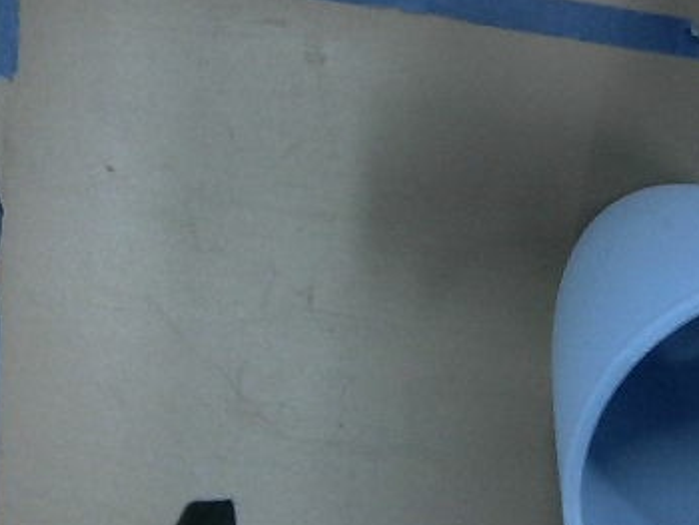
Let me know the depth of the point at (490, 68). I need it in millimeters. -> 232
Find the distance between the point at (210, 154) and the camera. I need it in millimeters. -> 247
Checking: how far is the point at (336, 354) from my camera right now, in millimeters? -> 263
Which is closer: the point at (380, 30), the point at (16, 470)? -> point at (380, 30)
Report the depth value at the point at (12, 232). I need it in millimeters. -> 260
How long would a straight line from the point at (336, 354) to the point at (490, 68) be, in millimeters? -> 90
